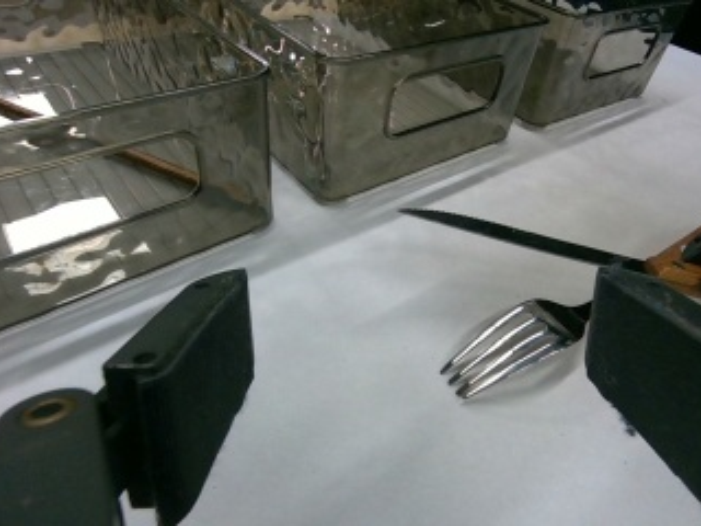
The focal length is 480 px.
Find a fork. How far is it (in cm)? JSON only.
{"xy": [539, 327], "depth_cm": 18.3}
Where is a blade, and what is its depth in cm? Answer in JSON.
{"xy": [493, 231], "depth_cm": 22.9}
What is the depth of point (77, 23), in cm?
34.3
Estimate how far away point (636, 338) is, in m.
0.08
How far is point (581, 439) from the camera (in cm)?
16.7
